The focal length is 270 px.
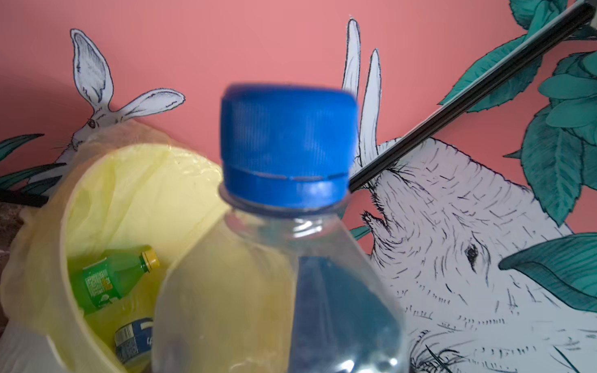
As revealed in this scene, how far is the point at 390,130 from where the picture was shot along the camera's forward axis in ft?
2.52

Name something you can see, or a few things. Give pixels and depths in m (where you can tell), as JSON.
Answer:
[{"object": "blue-labelled bottle", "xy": [134, 339]}, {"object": "yellow cap", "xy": [152, 260], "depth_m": 0.409}]

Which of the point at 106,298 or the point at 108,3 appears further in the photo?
the point at 106,298

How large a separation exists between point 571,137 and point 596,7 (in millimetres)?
270

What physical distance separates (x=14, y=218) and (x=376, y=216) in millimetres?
808

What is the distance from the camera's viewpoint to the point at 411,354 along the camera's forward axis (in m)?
0.70

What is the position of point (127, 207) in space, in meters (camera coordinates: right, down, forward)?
(-0.221, 0.026, 0.335)

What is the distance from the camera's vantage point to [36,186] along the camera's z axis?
1.452 feet

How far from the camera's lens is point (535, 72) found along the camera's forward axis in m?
0.70

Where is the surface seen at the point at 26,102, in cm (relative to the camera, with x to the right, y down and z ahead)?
(-37.4, -10.7, 34.7)

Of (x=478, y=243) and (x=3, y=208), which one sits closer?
(x=3, y=208)

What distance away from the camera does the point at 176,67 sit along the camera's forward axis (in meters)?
0.41

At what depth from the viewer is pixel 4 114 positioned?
0.34m

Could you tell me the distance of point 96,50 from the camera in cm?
34.2

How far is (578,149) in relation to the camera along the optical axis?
625 millimetres

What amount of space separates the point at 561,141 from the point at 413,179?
30.2 centimetres

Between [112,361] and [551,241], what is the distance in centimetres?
78.6

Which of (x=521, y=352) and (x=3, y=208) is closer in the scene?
(x=3, y=208)
